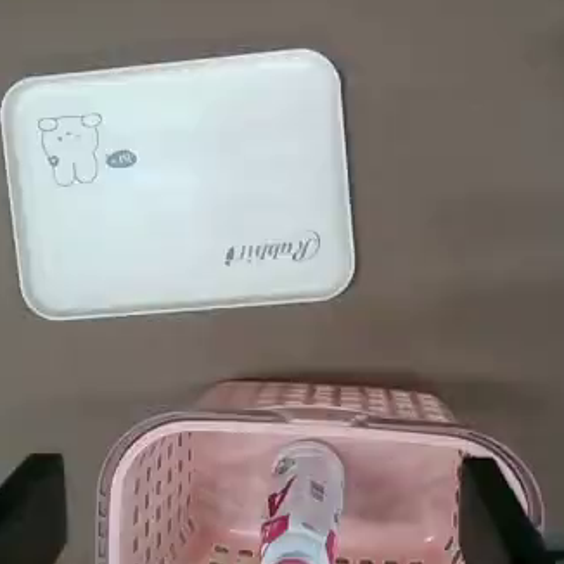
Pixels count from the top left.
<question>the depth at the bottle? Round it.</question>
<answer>18 inches</answer>
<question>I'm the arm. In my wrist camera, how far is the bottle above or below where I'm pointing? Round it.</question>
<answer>Down by 7 inches</answer>
